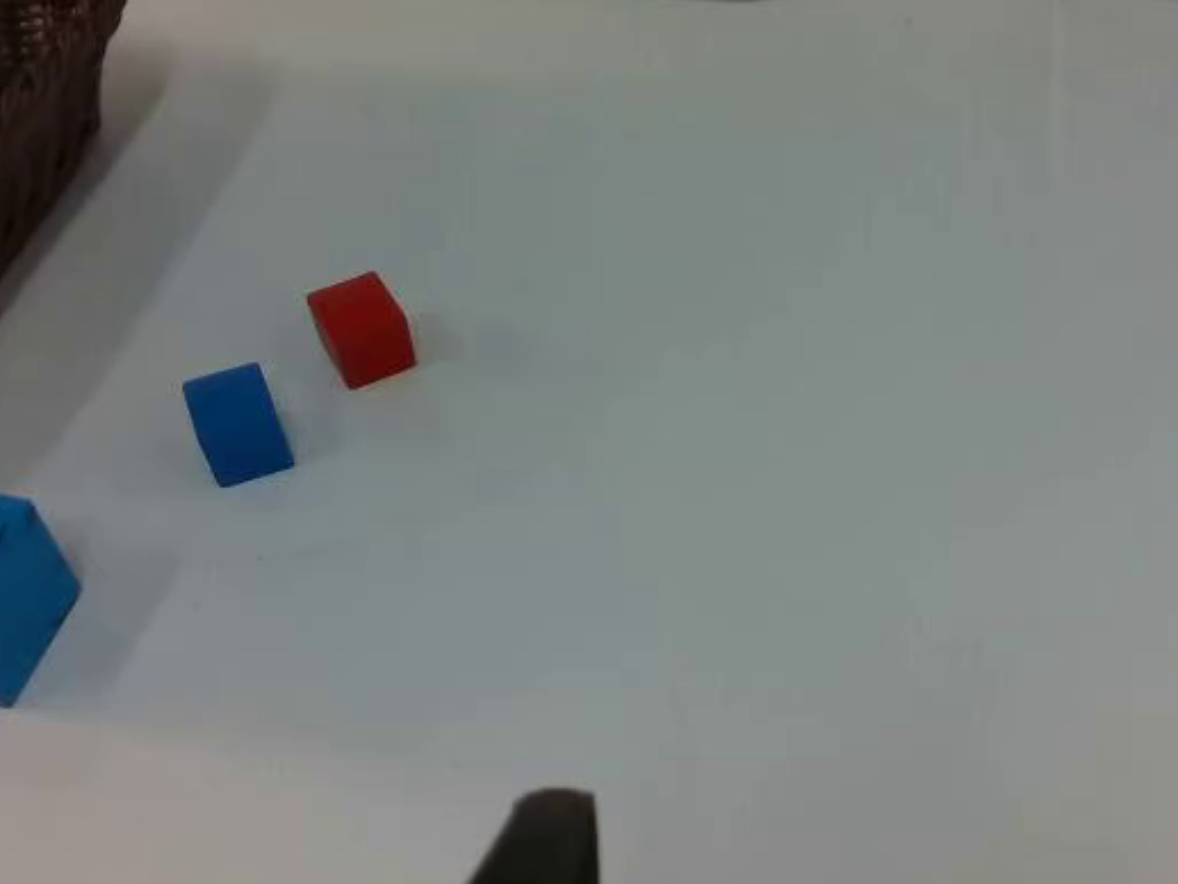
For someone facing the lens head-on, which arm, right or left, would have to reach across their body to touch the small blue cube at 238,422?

left

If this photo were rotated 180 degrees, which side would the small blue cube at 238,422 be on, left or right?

right

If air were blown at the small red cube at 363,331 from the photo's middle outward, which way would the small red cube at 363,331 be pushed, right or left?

left

